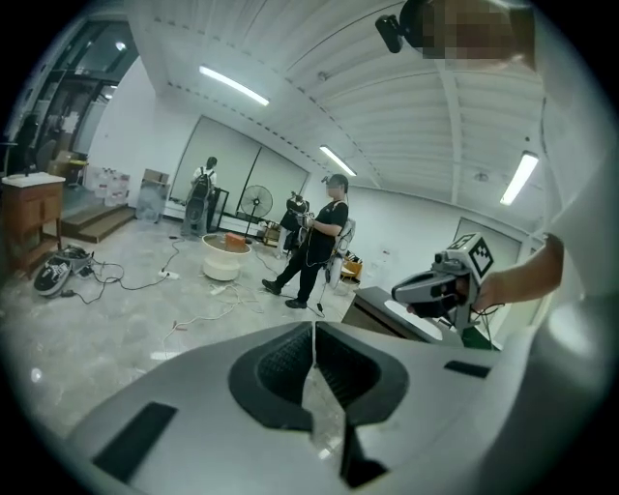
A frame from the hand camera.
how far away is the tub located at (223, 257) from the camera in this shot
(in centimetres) Roughly 147.8 centimetres.
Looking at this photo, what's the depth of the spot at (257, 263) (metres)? Roughly 2.623 metres.
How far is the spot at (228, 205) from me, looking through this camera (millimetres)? Roughly 3613 millimetres.
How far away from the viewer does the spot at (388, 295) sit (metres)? Roughly 1.115 metres.
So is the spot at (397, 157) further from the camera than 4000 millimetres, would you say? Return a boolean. False
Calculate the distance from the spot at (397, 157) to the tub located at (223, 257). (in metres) Roughly 3.360 metres.
